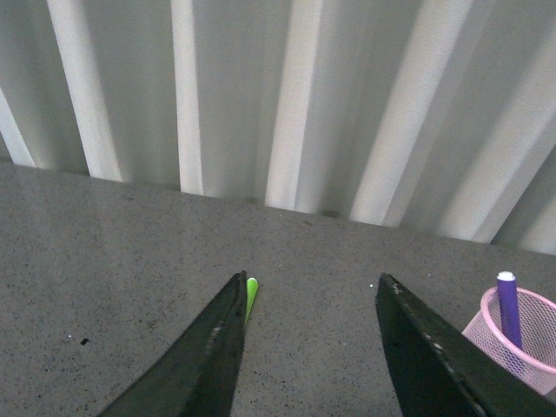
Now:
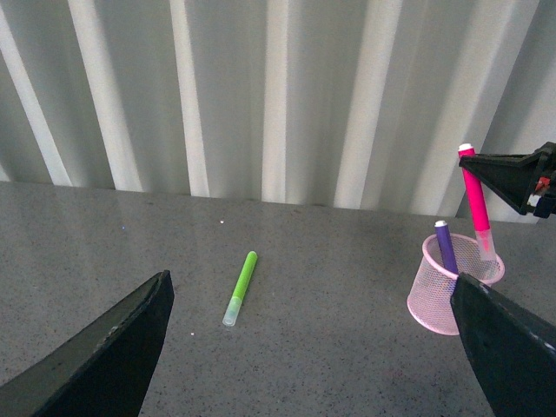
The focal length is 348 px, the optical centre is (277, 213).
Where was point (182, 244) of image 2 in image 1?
[164, 259]
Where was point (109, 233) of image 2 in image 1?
[74, 236]
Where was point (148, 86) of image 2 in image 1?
[134, 52]
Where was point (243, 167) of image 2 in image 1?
[246, 162]
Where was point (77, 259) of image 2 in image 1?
[27, 271]
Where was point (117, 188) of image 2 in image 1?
[91, 175]
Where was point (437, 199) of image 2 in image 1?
[476, 221]
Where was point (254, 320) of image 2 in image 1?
[250, 381]
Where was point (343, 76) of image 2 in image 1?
[383, 62]
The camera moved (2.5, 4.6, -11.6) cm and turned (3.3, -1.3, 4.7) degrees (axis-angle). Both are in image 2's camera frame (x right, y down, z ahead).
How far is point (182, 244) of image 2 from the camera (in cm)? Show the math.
In image 1: (164, 259)
Lens distortion: small
Without the rotation = (164, 259) rotated by (-3.3, 1.3, -4.7) degrees = (177, 288)
Parallax in y = 288 − 244 = 44 px
Pixels from centre = 288 − 213 = 75 px
Depth = (focal length × move down − pixels from centre × move ahead) ÷ parallax = (348 × 4.6 − 75 × (-11.6)) ÷ 44 = (1600.8 − (-870)) ÷ 44 = 2470.8 ÷ 44 = 56.2 cm
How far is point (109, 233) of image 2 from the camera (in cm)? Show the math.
In image 1: (74, 236)
Lens distortion: small
Without the rotation = (74, 236) rotated by (-3.3, 1.3, -4.7) degrees = (86, 272)
Parallax in y = 272 − 233 = 39 px
Pixels from centre = 272 − 213 = 59 px
Depth = (focal length × move down − pixels from centre × move ahead) ÷ parallax = (348 × 4.6 − 59 × (-11.6)) ÷ 39 = (1600.8 − (-684.4)) ÷ 39 = 2285.2 ÷ 39 = 58.6 cm
